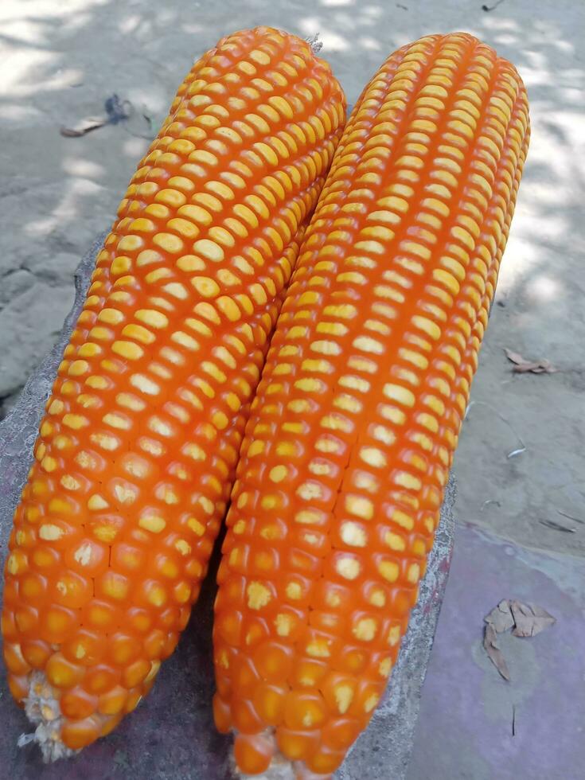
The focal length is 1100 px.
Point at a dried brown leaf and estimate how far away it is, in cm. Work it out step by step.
Position in the image: (495, 651)
Edges: (485, 625), (508, 680)
Apparent size = sqrt((508 - 485)^2 + (680 - 625)^2) = 60 px
True size ≈ 2.0 cm
Distance from the camera = focal length * true size / apparent size = 1100 * 2.0 / 60 = 36.7 cm
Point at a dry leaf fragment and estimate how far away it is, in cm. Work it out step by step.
Position in the image: (516, 620)
Edges: (487, 653), (535, 604)
Apparent size = sqrt((535 - 487)^2 + (653 - 604)^2) = 69 px
True size ≈ 2.3 cm
Distance from the camera = focal length * true size / apparent size = 1100 * 2.3 / 69 = 36.7 cm
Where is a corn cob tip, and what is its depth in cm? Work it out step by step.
Position in the image: (44, 719)
Edges: (34, 672), (52, 761)
Apparent size = sqrt((52 - 34)^2 + (761 - 672)^2) = 91 px
True size ≈ 2.3 cm
Distance from the camera = focal length * true size / apparent size = 1100 * 2.3 / 91 = 27.8 cm
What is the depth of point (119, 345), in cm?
28.8
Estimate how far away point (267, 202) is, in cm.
31.5
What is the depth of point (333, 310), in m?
0.29
